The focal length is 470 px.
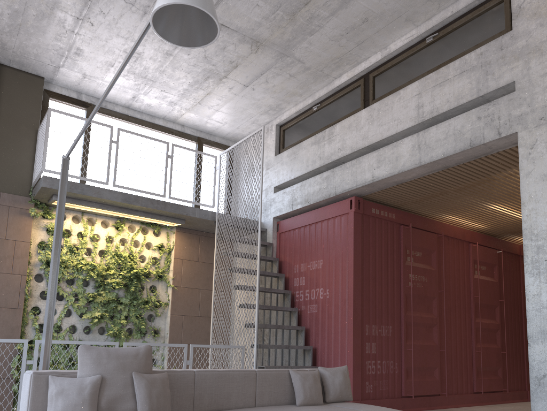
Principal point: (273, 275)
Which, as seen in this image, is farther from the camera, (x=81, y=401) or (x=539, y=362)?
(x=539, y=362)

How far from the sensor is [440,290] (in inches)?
308

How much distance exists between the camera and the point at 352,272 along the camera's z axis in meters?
6.65

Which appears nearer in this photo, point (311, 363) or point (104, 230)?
point (311, 363)

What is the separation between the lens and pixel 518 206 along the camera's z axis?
726cm

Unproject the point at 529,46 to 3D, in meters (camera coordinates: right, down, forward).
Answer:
(2.61, -2.34, 4.78)

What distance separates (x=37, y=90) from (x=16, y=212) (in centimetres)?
200

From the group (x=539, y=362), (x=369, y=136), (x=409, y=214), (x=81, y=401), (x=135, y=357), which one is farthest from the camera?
(x=409, y=214)

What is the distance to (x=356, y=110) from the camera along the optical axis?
272 inches

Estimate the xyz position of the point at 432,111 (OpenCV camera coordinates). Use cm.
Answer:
(193, -200, 568)

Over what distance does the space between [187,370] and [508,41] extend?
15.4ft

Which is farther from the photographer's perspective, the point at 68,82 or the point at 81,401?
the point at 68,82

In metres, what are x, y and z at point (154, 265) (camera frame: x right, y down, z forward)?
(-2.11, -0.20, 8.33)

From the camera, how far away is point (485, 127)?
16.7 feet

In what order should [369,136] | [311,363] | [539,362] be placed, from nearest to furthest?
[539,362] < [369,136] < [311,363]

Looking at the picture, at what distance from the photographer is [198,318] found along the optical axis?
8531mm

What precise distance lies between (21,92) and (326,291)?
5608 mm

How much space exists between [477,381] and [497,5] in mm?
5724

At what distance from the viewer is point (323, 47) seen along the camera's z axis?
256 inches

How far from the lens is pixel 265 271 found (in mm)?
8264

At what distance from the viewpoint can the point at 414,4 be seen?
5.64 m

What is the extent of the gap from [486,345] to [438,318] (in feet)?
4.80

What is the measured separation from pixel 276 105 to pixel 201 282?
3.40 meters
